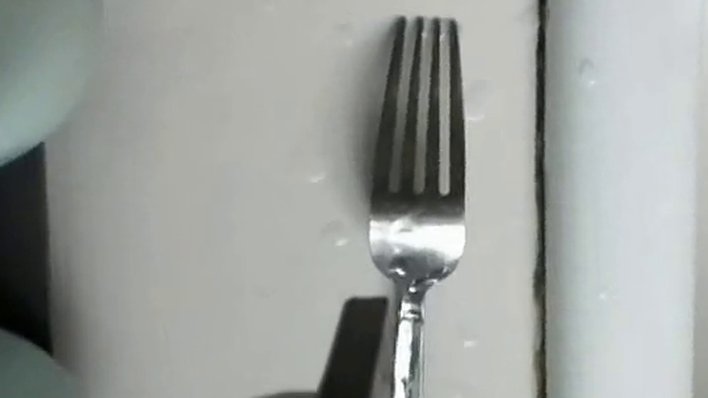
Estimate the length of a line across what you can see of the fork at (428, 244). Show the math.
Physical size: about 2.7 cm
Opposite edges: (369, 244), (464, 244)
Size in the image = 464 - 369 = 95 px
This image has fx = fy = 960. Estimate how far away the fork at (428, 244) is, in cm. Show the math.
Distance = focal length * physical size / size in the image = 960 * 2.7 / 95 = 27.3 cm
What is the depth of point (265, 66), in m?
0.270
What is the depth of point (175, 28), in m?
0.267
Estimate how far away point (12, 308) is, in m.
0.271
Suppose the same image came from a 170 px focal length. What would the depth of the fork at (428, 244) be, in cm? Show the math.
Distance = focal length * physical size / size in the image = 170 * 2.7 / 95 = 4.8 cm
